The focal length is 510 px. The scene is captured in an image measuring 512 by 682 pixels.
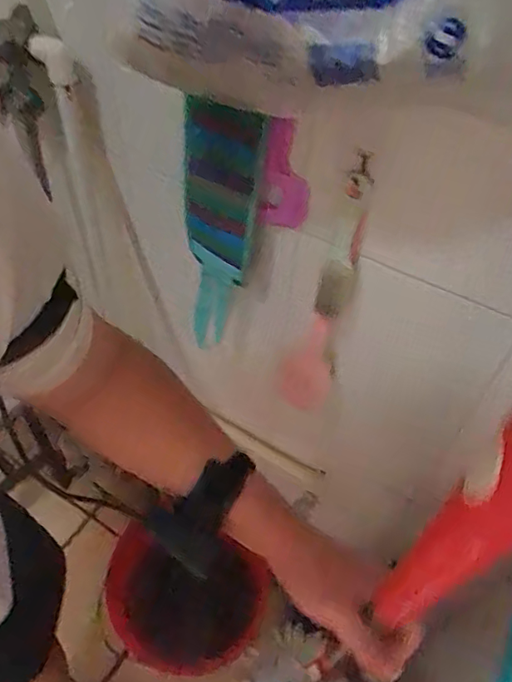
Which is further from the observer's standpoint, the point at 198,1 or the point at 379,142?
the point at 379,142

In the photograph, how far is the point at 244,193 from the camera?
1.815 ft

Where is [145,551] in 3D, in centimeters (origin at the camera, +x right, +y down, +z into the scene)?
(-24.7, 47.3, 114.7)

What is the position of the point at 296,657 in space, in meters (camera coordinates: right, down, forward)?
(0.084, 0.663, 1.073)

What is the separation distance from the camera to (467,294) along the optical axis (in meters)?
0.527

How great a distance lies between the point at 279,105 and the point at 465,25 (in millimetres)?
134

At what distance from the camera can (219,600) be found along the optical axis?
3.545 feet

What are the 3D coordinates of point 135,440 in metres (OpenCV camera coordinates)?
(-0.107, 0.088, 0.454)

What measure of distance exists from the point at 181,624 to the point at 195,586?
0.246ft

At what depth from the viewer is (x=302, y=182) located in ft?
1.724

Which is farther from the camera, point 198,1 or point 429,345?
point 429,345

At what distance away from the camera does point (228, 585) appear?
1098 millimetres

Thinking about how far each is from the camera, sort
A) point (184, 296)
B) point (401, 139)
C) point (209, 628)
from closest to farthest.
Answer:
point (401, 139) < point (184, 296) < point (209, 628)

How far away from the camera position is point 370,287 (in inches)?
22.83

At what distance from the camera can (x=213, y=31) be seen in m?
0.308

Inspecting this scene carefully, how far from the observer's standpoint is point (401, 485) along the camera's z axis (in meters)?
0.777

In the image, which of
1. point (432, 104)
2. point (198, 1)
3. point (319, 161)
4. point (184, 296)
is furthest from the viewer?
point (184, 296)

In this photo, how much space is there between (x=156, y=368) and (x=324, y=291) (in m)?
0.243

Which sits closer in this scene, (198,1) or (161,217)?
(198,1)

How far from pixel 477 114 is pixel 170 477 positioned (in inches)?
14.74

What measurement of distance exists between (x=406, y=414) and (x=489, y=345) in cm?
16.8

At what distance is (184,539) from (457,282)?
88.7 centimetres

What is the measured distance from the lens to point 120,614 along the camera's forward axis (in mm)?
1068
